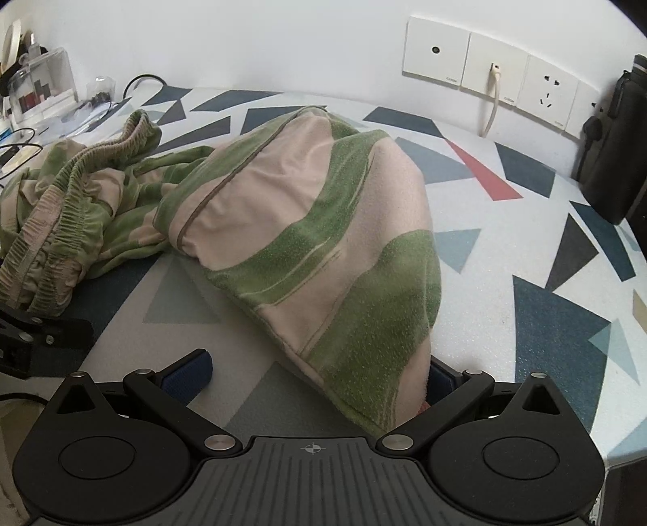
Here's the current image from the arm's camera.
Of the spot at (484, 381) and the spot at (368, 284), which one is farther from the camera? The spot at (368, 284).
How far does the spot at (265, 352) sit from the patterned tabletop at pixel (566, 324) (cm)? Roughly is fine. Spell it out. Twenty-one centimetres.
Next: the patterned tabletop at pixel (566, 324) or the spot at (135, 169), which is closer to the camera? The patterned tabletop at pixel (566, 324).
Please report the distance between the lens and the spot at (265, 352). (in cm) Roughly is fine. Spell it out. Sixteen centimetres.
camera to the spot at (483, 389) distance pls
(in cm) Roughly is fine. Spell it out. Seven centimetres.
